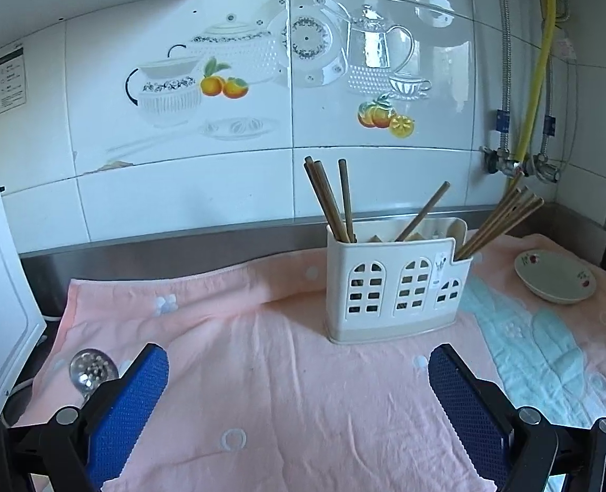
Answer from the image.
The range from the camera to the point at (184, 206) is 44.7 centimeters.
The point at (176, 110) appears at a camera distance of 38.9 centimeters.
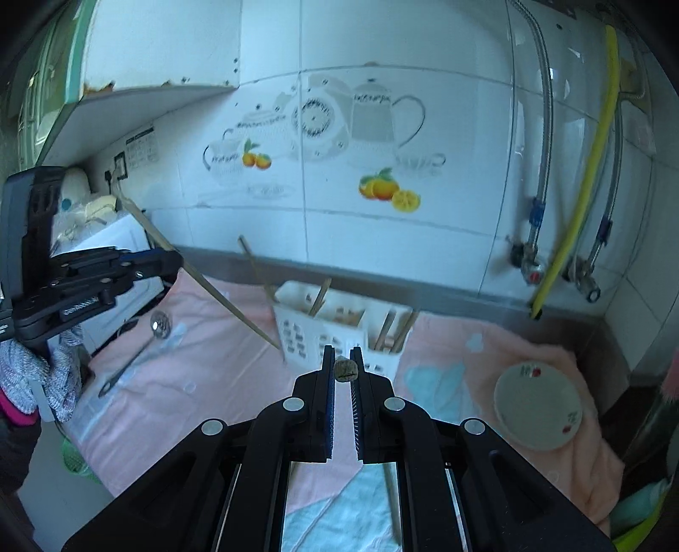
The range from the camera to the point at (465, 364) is 42.5 centimeters.
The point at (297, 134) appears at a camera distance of 37.1 centimeters.
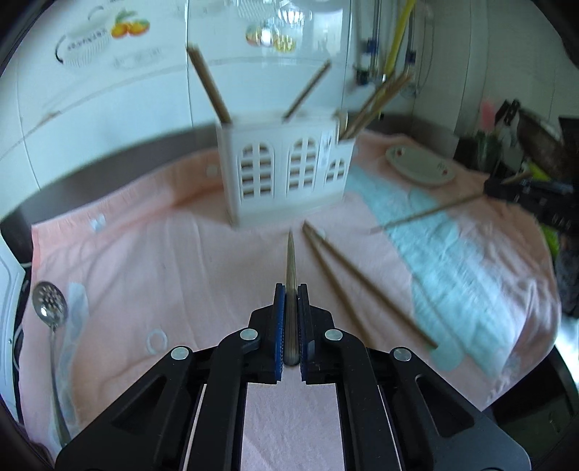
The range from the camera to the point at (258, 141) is 23.1 centimeters.
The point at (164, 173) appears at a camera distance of 30.2 centimeters.
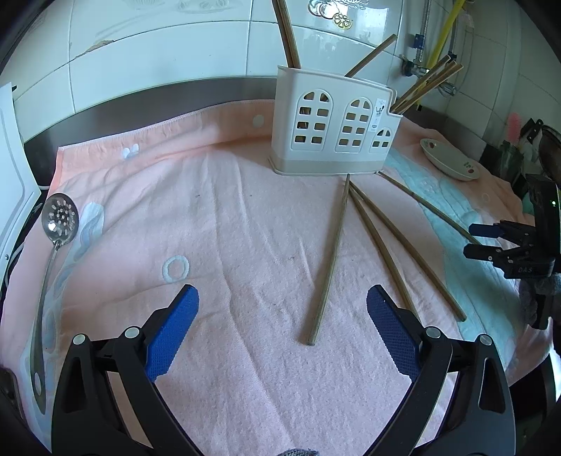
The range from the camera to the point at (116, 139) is 25.7 centimeters.
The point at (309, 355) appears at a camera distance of 13.2 centimeters.
